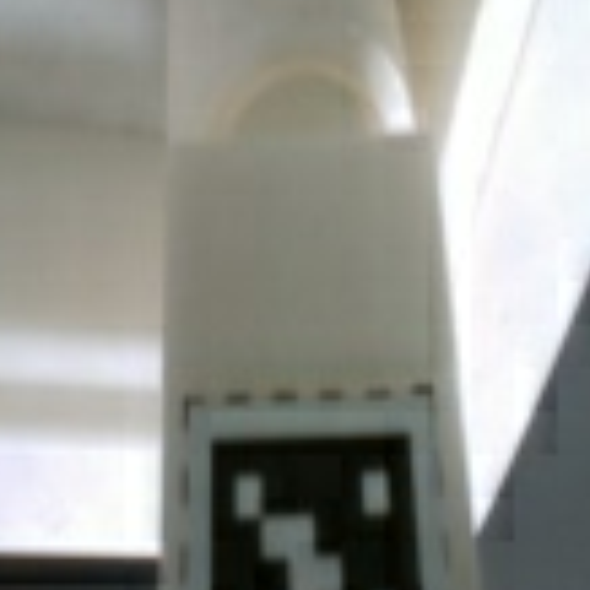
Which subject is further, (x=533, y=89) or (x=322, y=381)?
(x=533, y=89)

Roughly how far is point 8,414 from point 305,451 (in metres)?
0.068

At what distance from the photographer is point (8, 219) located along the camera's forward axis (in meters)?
0.130

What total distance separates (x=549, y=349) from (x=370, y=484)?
6.9 cm

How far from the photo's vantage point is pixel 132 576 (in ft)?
0.670

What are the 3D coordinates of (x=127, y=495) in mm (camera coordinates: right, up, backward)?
(-28, -19, -139)

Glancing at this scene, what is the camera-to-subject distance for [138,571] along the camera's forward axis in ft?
0.662

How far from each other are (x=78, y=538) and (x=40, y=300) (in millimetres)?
28

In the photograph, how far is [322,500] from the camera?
7.6cm

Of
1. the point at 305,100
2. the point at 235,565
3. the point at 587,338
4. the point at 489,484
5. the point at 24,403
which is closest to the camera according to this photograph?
the point at 235,565

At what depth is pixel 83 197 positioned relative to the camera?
0.444 feet

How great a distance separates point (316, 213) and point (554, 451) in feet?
0.437

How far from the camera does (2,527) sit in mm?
137

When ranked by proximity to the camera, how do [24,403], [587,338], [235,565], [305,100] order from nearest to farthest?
[235,565] → [305,100] → [24,403] → [587,338]

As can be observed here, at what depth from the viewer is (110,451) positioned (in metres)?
0.134

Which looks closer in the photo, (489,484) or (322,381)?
(322,381)

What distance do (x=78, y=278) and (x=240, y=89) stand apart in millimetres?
36

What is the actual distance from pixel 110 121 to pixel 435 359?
7.8 cm

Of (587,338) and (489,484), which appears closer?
(489,484)

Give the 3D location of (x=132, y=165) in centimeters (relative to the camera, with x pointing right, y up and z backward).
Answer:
(-2.7, 1.2, -14.1)

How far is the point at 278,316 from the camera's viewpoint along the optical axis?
0.080m

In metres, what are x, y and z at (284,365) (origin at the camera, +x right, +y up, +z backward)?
(-0.001, -0.004, -0.079)

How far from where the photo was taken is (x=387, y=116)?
0.361ft
